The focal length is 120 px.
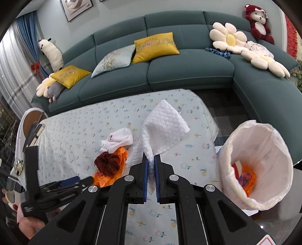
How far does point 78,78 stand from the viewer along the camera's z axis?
113.0 centimetres

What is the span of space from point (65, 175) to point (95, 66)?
1407 millimetres

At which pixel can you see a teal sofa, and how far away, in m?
(170,75), 0.773 m

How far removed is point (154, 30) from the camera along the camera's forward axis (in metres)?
0.994

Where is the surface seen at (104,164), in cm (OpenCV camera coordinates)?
(-12.2, 9.9, 27.8)

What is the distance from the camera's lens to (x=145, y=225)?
19.0 centimetres

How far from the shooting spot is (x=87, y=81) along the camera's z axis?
1.014 metres

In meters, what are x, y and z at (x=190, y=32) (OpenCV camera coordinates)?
(0.429, -1.030, 0.921)

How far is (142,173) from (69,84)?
1.425m

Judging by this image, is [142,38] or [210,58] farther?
[142,38]

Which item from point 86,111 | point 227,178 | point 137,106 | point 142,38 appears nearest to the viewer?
point 227,178

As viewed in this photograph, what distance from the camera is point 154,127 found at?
109mm

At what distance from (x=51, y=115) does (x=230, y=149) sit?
1767 mm

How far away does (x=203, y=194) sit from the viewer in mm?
62

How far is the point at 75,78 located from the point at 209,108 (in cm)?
149.3

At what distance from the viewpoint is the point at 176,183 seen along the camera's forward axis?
7.0 centimetres

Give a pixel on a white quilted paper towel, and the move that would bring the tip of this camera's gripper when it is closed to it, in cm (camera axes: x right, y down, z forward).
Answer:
(164, 128), offset (1.0, -3.5, -2.4)

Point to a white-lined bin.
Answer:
(258, 166)

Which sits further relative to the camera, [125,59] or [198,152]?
[125,59]

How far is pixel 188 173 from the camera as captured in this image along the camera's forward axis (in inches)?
9.83
